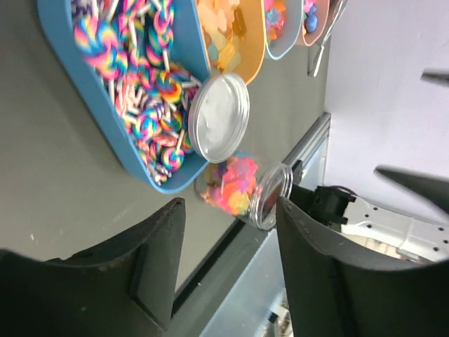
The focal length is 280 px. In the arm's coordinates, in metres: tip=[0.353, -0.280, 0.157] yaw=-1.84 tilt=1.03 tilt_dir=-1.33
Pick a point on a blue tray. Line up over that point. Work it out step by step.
Blue tray: pixel (55, 13)
Spot straight below the gripper: (90, 151)
Gap right in the image ≈ -0.019 m
Gap up in the image ≈ 0.096 m
Image right, in the arm's axes = (cos(yaw), sin(yaw)) = (cos(-1.84), sin(-1.84)) = (-0.266, -0.964)
Image up, in the arm's axes = (-sin(yaw), cos(yaw)) = (0.964, -0.266)
Move = gap right * image right + gap up * image up = -0.019 * (-0.266, -0.964) + 0.096 * (0.964, -0.266) = (0.098, -0.007) m
Goal = tip + move = (0.353, -0.280) + (0.098, -0.007) = (0.451, -0.287) m
Length of the move = sqrt(0.098^2 + (-0.007)^2) = 0.098 m
Lined up before the move (within 0.02 m)? 0.098 >= 0.02, so no
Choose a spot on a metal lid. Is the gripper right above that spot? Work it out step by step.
Metal lid: pixel (219, 114)
Spot straight below the gripper: (90, 151)
Gap right in the image ≈ 0.111 m
Gap up in the image ≈ 0.014 m
Image right, in the arm's axes = (cos(yaw), sin(yaw)) = (cos(-1.84), sin(-1.84)) = (-0.266, -0.964)
Image up, in the arm's axes = (-sin(yaw), cos(yaw)) = (0.964, -0.266)
Move = gap right * image right + gap up * image up = 0.111 * (-0.266, -0.964) + 0.014 * (0.964, -0.266) = (-0.016, -0.111) m
Goal = tip + move = (0.353, -0.280) + (-0.016, -0.111) = (0.337, -0.391) m
Length of the move = sqrt((-0.016)^2 + (-0.111)^2) = 0.112 m
Lined up (within 0.02 m)? 0.112 >= 0.02, so no
